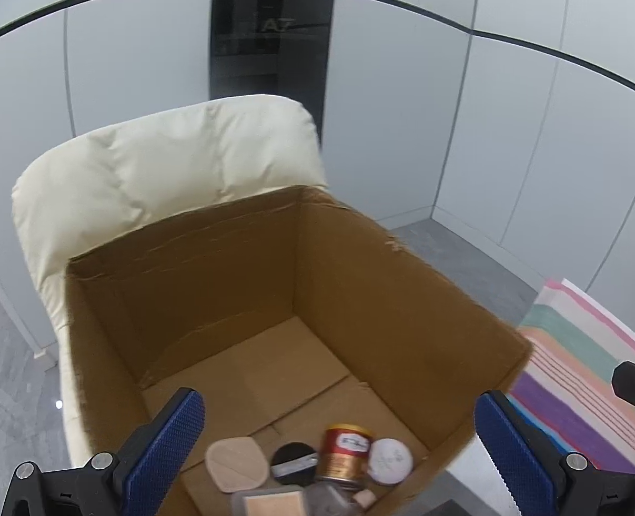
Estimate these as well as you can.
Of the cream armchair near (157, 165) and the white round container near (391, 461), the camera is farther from the cream armchair.
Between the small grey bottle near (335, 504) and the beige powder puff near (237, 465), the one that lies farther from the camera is the beige powder puff.
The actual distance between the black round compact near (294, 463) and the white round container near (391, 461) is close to 10.9 centimeters.
